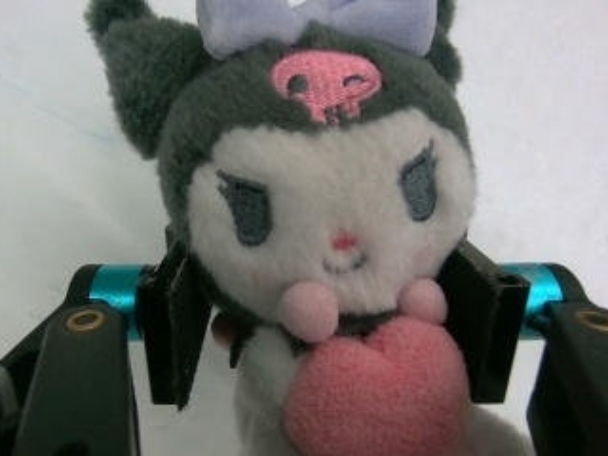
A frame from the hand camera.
- Estimate the camera's range to point (373, 278). (in centimeters) Number only.
= 6.7
- Give a pixel on a small plush toy, and its distance along the optical axis in centimeters.
= (331, 217), 6.3 centimeters
